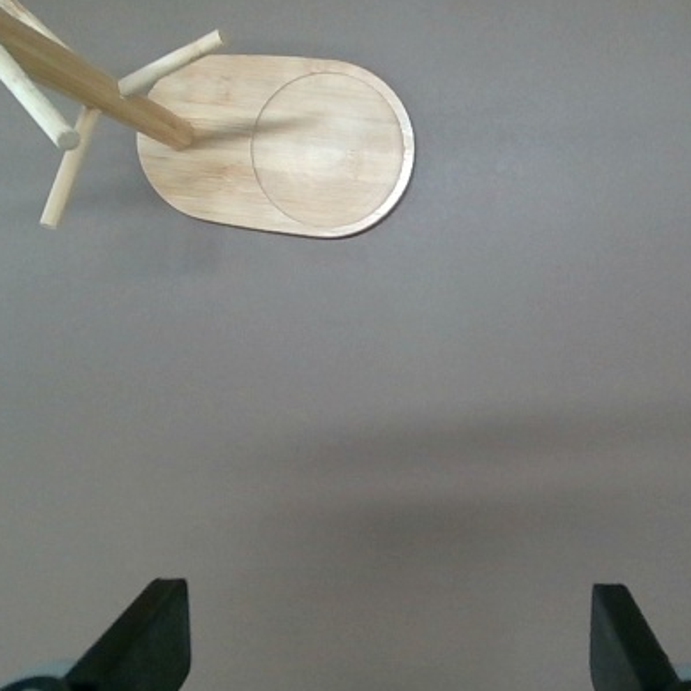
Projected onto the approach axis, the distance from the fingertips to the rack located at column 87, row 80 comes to 0.230 m.
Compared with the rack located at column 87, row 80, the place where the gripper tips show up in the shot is lower.
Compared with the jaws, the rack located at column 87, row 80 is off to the left.
